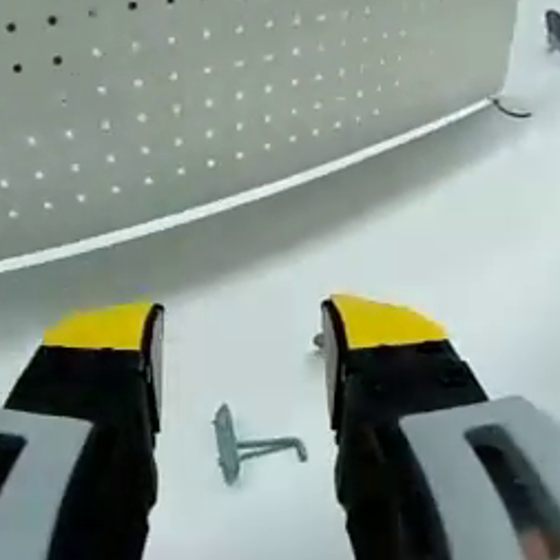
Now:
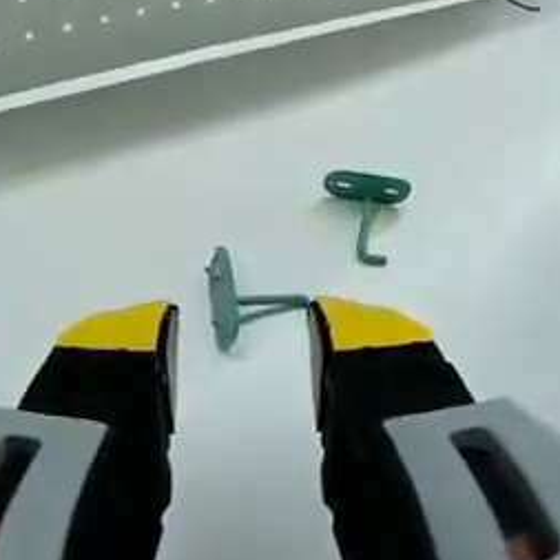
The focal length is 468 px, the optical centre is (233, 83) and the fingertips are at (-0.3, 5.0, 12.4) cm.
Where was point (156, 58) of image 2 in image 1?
[168, 214]
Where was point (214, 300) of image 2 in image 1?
[220, 445]
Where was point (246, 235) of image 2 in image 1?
[248, 388]
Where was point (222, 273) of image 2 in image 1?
[225, 424]
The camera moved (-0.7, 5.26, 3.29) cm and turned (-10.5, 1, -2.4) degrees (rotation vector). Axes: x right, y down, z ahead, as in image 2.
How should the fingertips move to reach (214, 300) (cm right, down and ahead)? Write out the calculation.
Match in image 1: (220, 445)
Lens distortion: too large to triangulate
Depth by eye ≈ 16.8 cm
Right of the camera ≈ -0.7 cm
Down from the camera ≈ 8.4 cm
Offset = (right, down, depth) - fingertips = (-0.7, 8.4, 16.8) - (-0.3, 5.0, 12.4) = (-0.4, 3.4, 4.4) cm
Would the fingertips close on that exact spot? no
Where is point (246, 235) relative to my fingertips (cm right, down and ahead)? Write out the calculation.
Match in image 1: (248, 388)
Lens distortion: too large to triangulate
Depth by eye ≈ 21.6 cm
Right of the camera ≈ 0.6 cm
Down from the camera ≈ 7.3 cm
Offset = (right, down, depth) - fingertips = (0.6, 7.3, 21.6) - (-0.3, 5.0, 12.4) = (0.9, 2.3, 9.2) cm
Would the fingertips close on that exact spot? no
